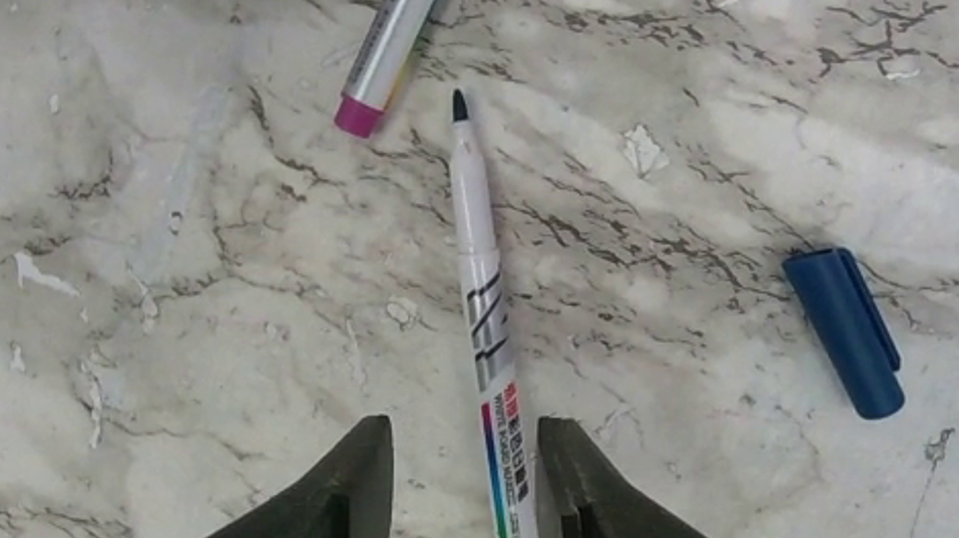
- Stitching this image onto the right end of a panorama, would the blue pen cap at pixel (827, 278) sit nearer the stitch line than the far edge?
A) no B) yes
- A
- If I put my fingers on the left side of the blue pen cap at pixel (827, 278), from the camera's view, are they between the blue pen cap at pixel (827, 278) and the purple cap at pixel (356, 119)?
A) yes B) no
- A
